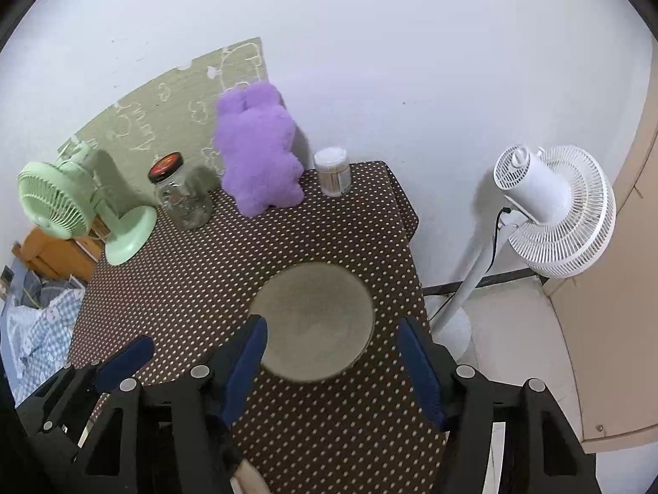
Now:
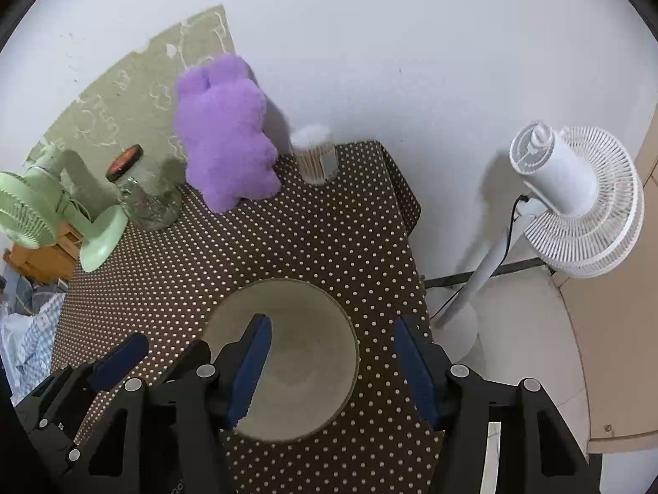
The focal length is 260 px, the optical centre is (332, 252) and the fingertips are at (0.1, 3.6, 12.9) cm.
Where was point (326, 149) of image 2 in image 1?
[343, 168]
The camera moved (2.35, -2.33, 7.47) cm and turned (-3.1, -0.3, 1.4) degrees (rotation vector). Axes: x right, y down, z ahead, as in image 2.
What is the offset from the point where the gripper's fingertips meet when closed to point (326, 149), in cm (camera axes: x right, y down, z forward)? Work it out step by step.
Same point in image 1: (343, 168)
Lens distortion: too large to triangulate
Depth by eye ≈ 30.9 cm
Right of the camera ≈ -0.7 cm
Down from the camera ≈ -13.0 cm
From the fingertips = (right, down, depth) - fingertips = (-0.7, -13.0, 30.9) - (0.1, 3.6, 12.9) = (-0.8, -16.6, 18.0) cm
Between the fingers? no
